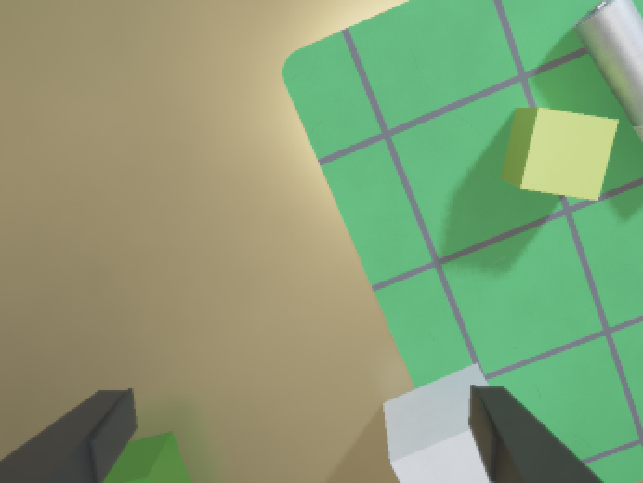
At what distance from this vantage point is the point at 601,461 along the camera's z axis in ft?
0.879

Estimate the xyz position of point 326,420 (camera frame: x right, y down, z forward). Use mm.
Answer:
(3, 83, 270)

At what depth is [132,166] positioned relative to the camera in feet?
0.812

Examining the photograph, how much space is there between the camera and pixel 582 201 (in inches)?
9.51

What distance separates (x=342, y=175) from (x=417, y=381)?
0.099 meters

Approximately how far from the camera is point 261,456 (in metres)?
0.275

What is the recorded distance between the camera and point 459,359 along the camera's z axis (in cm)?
26.0

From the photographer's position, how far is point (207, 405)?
270 mm

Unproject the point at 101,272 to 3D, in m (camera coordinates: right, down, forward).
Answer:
(-0.095, 0.013, 0.258)

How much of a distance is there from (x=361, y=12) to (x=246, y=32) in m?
0.046

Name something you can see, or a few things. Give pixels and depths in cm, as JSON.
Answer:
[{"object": "block", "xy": [558, 151], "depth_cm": 20.9}]

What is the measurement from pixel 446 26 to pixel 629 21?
0.215ft

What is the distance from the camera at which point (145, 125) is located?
9.59 inches

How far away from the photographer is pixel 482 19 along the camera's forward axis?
0.747 ft
